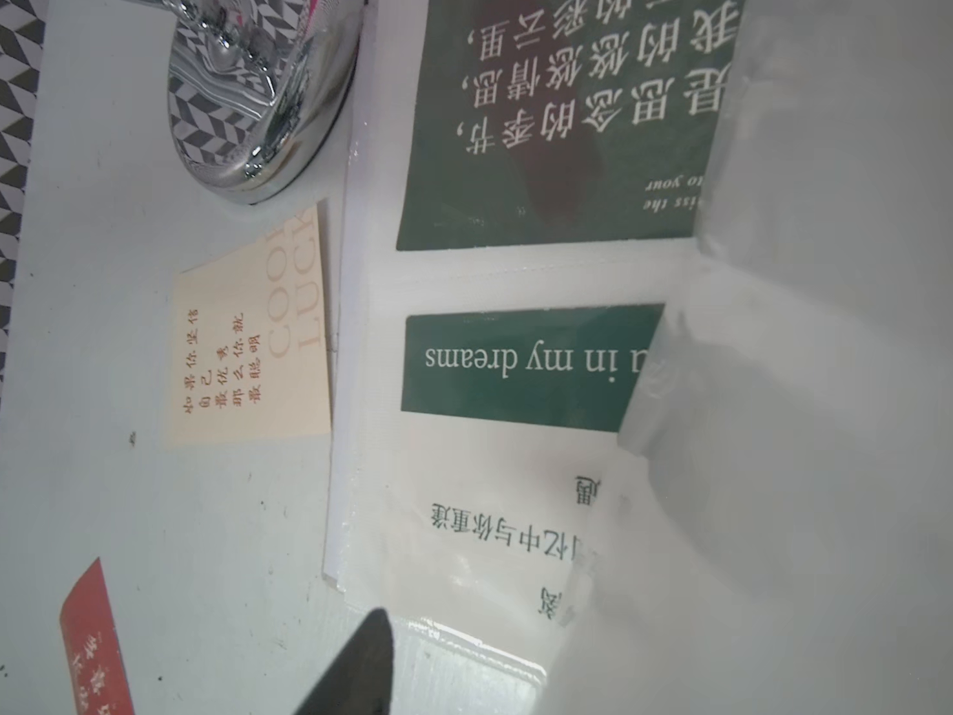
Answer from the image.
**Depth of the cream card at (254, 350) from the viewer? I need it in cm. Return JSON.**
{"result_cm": 24.4}

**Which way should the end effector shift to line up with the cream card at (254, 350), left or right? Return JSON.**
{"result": "left"}

